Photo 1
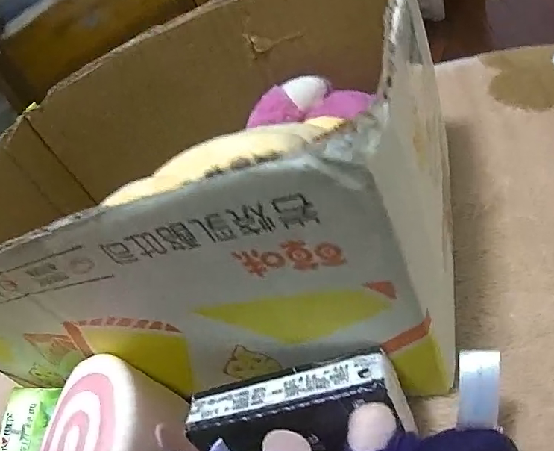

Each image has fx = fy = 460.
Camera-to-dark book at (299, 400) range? 117 mm.
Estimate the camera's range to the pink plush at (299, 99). That's 198 mm.
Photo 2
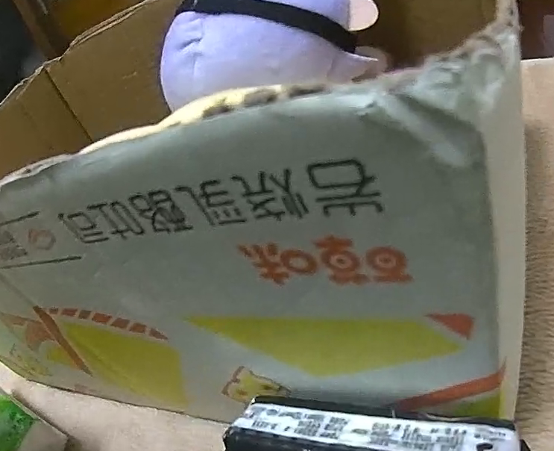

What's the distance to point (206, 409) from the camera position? The depth is 139 mm.
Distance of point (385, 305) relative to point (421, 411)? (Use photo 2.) Somewhere around 42 mm.
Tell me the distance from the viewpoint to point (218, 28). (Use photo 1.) Estimated at 210 mm.
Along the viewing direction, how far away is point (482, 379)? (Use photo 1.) About 101 mm from the camera.
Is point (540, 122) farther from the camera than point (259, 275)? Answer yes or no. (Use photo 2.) yes
